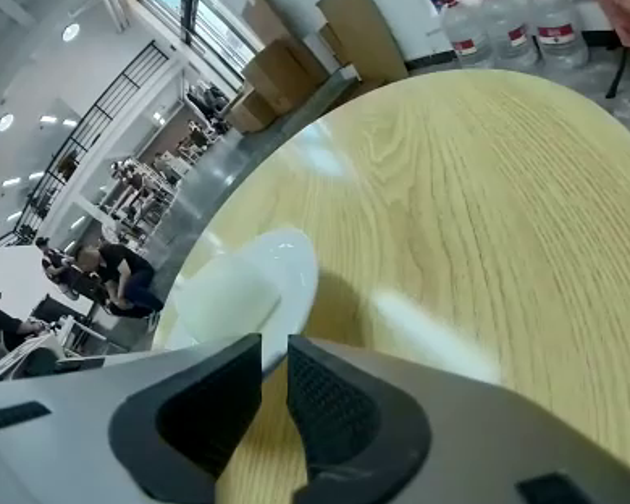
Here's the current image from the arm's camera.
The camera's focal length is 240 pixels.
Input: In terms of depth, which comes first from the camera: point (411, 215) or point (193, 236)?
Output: point (411, 215)
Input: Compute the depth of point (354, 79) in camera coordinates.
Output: 207.9 cm
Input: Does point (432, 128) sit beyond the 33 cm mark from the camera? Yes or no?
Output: no
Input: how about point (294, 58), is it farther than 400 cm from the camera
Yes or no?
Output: no
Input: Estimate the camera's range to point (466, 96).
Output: 21.6 cm
